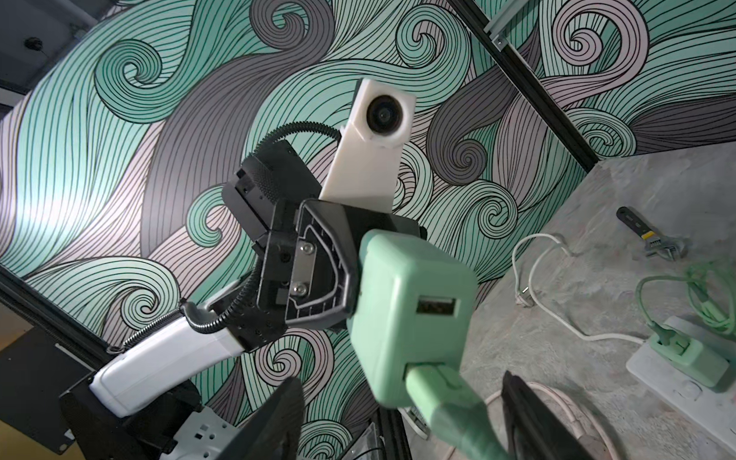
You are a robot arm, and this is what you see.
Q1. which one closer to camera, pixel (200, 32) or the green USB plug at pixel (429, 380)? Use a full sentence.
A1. Of pixel (200, 32) and the green USB plug at pixel (429, 380), the shallower in depth is the green USB plug at pixel (429, 380).

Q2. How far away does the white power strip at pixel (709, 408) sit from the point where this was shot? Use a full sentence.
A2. The white power strip at pixel (709, 408) is at a depth of 23.5 centimetres.

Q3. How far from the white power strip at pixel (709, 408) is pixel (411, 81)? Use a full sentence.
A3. The 3D distance between pixel (411, 81) and the white power strip at pixel (709, 408) comes to 66.6 centimetres.

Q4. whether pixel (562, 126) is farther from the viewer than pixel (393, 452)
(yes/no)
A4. yes

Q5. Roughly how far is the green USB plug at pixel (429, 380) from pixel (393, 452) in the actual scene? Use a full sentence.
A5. A straight line from the green USB plug at pixel (429, 380) to pixel (393, 452) would be 61.5 centimetres long.

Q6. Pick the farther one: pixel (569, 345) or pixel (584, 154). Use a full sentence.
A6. Seen from the camera, of pixel (569, 345) and pixel (584, 154) the further one is pixel (584, 154).

